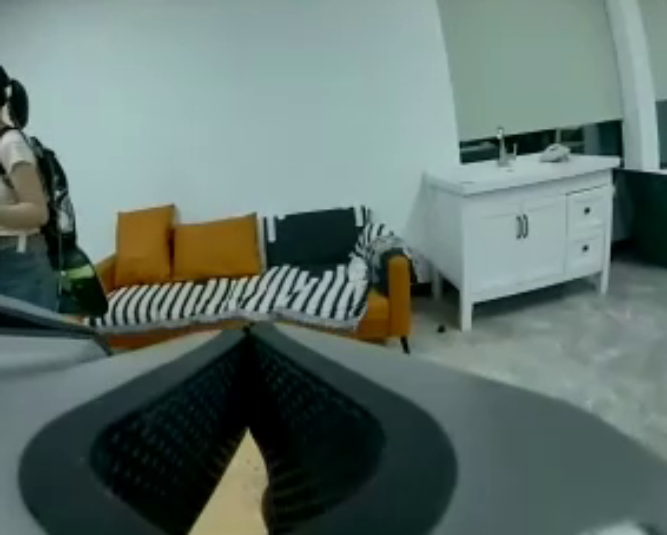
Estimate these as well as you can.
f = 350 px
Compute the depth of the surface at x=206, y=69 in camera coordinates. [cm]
184.6 centimetres.
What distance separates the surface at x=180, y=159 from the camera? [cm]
I'd say 202.0 centimetres.
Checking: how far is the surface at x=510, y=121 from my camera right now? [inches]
Close to 89.9 inches.
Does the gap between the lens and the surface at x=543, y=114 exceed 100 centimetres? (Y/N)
Y
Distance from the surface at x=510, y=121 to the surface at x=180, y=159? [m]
Around 2.236 metres, point to point.
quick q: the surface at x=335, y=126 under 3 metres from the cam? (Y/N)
Y
